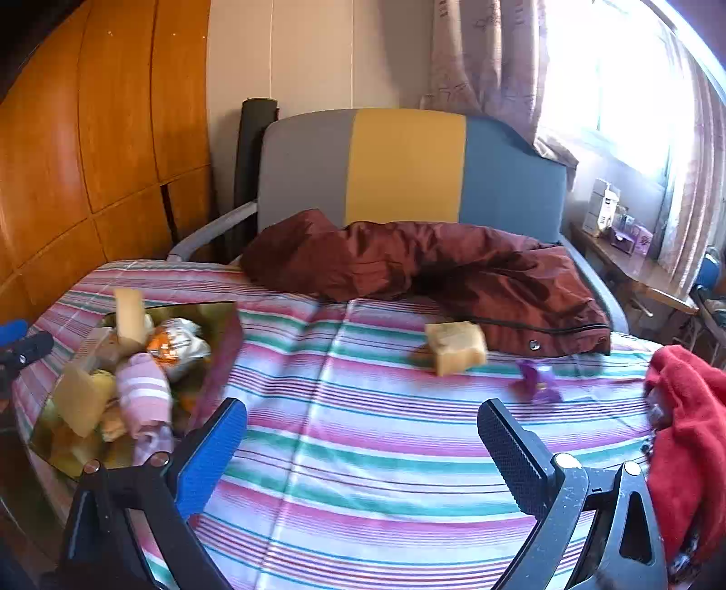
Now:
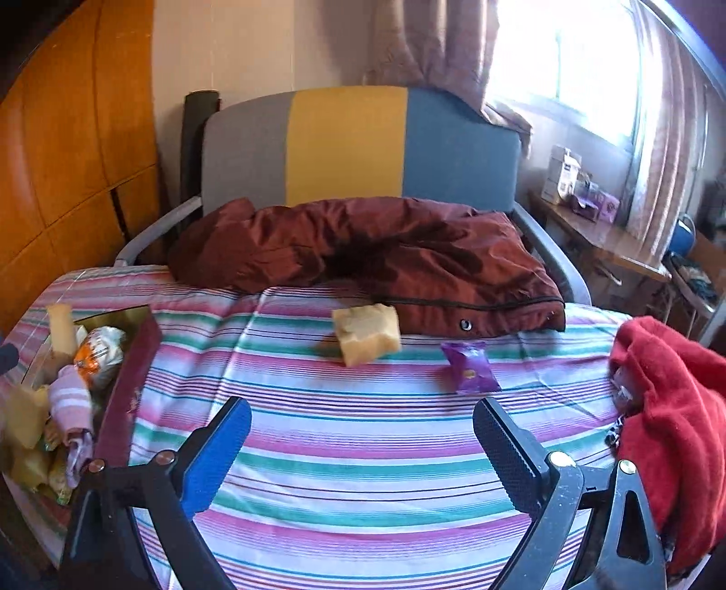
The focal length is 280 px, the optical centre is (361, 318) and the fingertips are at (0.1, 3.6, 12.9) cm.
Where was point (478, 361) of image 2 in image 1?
[547, 376]
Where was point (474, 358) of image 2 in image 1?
[544, 373]
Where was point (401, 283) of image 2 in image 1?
[482, 305]
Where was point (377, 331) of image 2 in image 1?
[469, 345]
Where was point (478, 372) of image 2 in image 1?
[548, 386]
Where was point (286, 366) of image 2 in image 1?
[381, 372]
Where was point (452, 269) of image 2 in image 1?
[524, 296]
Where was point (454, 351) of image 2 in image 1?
[528, 367]
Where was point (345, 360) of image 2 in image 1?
[437, 370]
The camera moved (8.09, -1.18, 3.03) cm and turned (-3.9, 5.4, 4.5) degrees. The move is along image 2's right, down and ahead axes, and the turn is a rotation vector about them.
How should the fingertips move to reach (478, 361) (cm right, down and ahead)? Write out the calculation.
Match in image 1: (547, 376)
Lens distortion: too large to triangulate
Depth by eye ≈ 27.6 cm
Right of the camera ≈ 12.4 cm
Down from the camera ≈ 4.5 cm
Offset = (right, down, depth) − fingertips = (12.4, 4.5, 27.6) − (0.1, 3.6, 12.9) = (12.3, 0.9, 14.7) cm
Is that point where the fingertips would close? no
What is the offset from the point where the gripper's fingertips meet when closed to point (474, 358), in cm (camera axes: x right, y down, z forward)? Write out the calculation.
Match in image 1: (544, 373)
Lens distortion: too large to triangulate
Depth by eye ≈ 27.8 cm
Right of the camera ≈ 12.0 cm
Down from the camera ≈ 4.2 cm
Offset = (right, down, depth) − fingertips = (12.0, 4.2, 27.8) − (0.1, 3.6, 12.9) = (11.9, 0.6, 14.9) cm
Is that point where the fingertips would close? no
